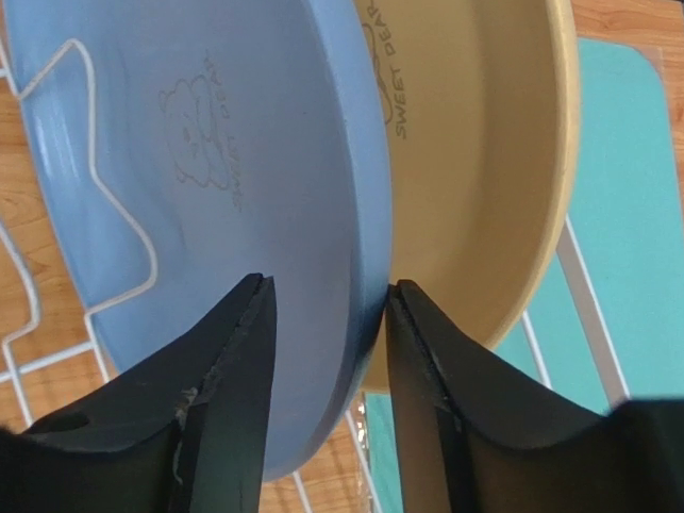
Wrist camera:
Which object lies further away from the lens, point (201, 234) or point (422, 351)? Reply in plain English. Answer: When point (201, 234) and point (422, 351) are compared by camera distance, the farther is point (201, 234).
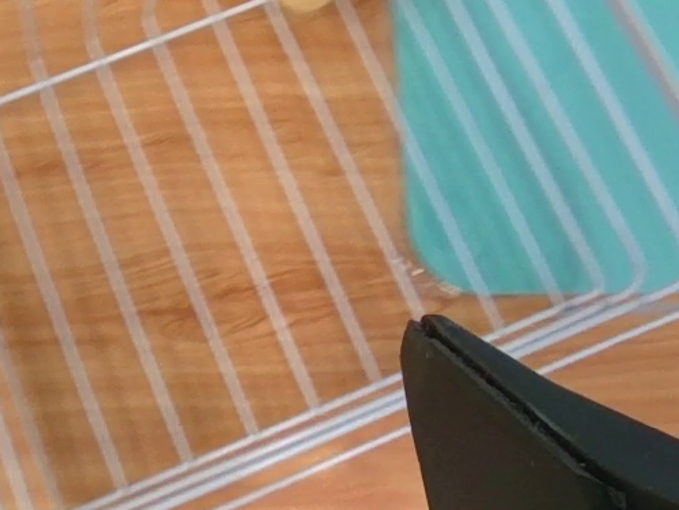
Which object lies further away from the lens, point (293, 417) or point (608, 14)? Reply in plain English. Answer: When point (293, 417) and point (608, 14) are compared by camera distance, the farther is point (608, 14).
